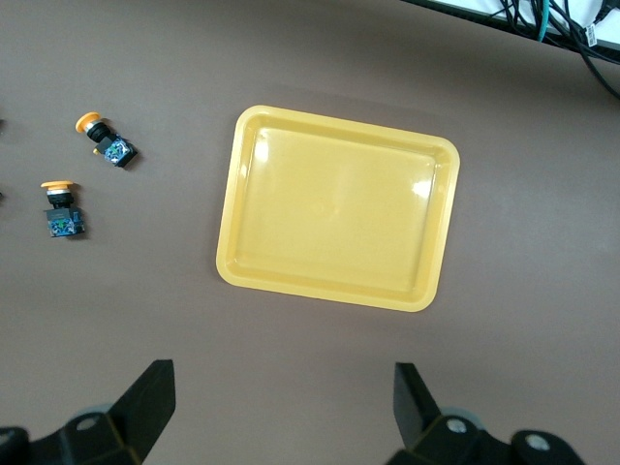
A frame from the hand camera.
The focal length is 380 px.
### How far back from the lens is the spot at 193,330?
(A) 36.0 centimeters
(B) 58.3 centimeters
(B) 58.3 centimeters

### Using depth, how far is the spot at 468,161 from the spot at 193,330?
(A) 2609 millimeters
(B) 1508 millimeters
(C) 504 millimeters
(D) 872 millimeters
(C) 504 millimeters

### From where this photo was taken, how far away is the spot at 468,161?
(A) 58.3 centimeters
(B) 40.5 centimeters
(A) 58.3 centimeters

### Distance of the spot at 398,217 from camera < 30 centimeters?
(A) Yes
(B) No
(B) No

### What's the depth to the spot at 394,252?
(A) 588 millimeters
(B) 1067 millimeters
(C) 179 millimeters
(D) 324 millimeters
(A) 588 millimeters

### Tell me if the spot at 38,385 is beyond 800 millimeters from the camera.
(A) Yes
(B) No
(B) No

